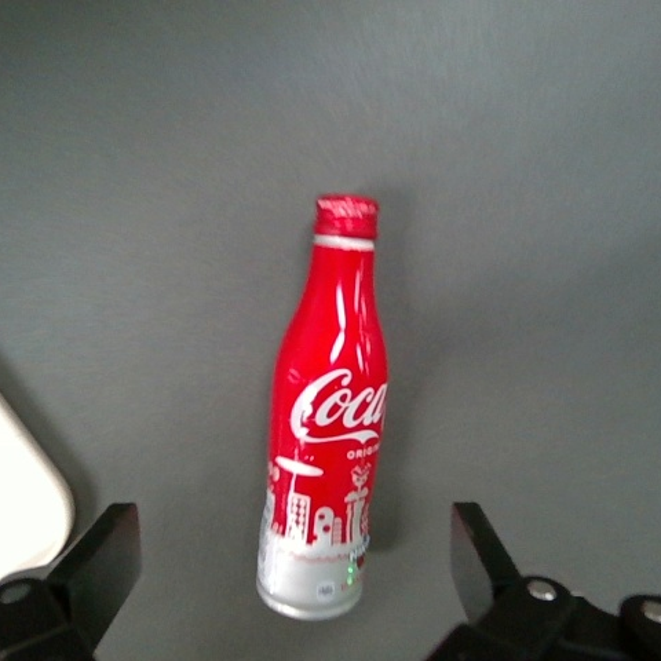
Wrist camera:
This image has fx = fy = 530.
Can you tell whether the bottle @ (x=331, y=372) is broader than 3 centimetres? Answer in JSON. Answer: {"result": true}
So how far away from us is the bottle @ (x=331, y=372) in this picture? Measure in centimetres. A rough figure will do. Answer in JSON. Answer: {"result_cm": 20}
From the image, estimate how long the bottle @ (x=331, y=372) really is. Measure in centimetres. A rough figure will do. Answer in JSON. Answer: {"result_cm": 17}
